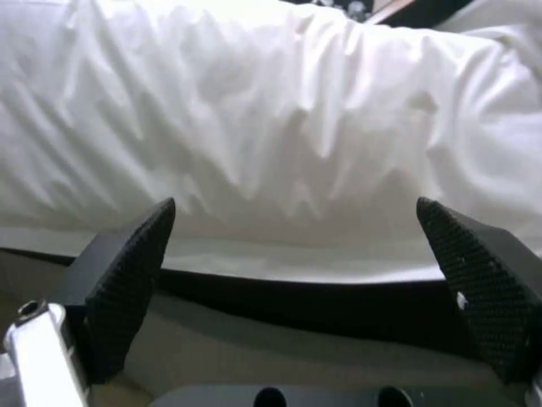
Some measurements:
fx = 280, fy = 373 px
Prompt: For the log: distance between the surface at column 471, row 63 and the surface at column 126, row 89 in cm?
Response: It's about 41.5 centimetres.

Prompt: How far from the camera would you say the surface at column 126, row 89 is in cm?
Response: About 33.7 centimetres from the camera.

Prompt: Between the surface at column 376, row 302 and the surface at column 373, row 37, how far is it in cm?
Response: Estimated: 24.7 centimetres.

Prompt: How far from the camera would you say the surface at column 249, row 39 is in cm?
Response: About 32.4 centimetres.

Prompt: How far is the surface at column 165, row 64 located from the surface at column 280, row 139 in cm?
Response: Roughly 15.5 centimetres in a straight line.

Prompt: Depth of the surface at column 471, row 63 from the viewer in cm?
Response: Approximately 32.0 centimetres.

